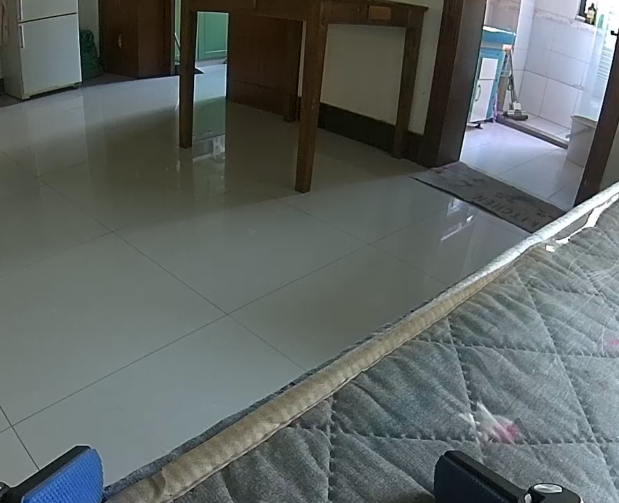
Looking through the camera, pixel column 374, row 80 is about 242 centimeters away.
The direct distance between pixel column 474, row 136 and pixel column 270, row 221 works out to 187 centimeters.
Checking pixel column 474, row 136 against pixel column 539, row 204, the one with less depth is pixel column 539, row 204.
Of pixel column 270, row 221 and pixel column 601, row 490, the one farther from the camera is pixel column 270, row 221.
